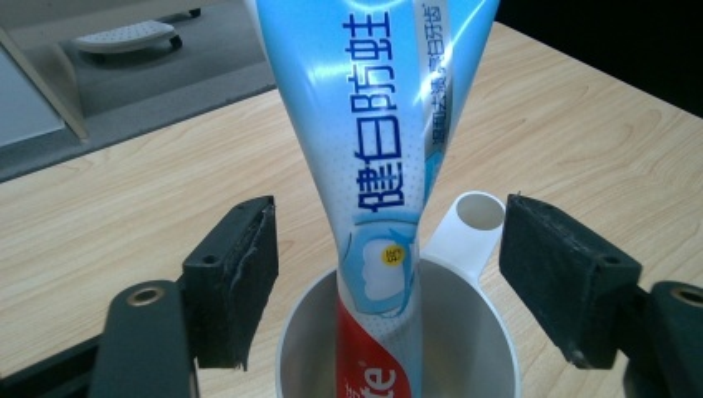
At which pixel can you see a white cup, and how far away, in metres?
(484, 349), 0.127 metres

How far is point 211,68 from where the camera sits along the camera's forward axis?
1.614 meters

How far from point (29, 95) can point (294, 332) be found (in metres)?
1.504

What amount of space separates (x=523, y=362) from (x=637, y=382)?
0.157m

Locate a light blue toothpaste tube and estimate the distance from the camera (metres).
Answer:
[373, 125], 0.077 metres

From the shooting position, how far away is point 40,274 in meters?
0.248

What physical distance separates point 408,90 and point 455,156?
0.247 meters

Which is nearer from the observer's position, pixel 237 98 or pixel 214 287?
pixel 214 287

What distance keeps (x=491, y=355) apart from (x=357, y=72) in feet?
0.342

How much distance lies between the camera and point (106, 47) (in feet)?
5.226

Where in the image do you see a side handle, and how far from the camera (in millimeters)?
(471, 221), 153 millimeters

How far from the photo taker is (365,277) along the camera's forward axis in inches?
3.39

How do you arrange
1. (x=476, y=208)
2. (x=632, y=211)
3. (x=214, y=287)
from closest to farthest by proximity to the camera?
(x=214, y=287) < (x=476, y=208) < (x=632, y=211)

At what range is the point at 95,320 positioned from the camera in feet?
0.738

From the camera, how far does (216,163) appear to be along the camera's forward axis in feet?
1.035

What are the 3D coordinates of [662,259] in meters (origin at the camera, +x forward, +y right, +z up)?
(0.240, 0.209, -0.041)

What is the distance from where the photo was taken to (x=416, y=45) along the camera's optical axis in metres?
0.076

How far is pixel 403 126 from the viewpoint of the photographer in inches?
3.04

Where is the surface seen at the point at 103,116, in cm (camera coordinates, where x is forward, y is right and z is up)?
(140.7, -97.8, 32.4)

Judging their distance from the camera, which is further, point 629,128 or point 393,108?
point 629,128
